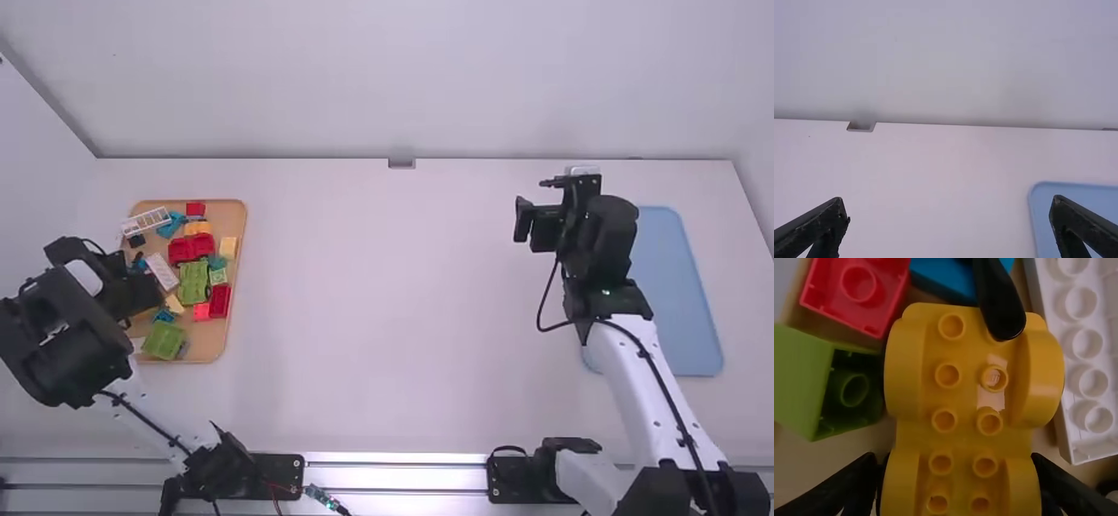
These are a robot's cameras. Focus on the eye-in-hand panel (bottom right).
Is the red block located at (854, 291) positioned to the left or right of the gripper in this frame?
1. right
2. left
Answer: 2
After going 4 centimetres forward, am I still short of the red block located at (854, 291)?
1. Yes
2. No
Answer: 2
